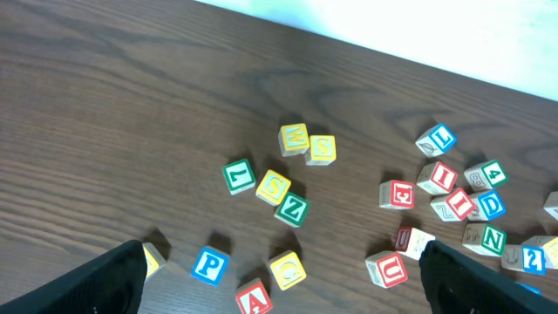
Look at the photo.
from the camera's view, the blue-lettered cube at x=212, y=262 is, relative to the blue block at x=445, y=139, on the left.
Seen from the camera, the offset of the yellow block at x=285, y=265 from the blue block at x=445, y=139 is 0.21 m left, 0.14 m down and 0.06 m back.
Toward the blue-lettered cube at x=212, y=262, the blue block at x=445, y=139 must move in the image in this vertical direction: down.
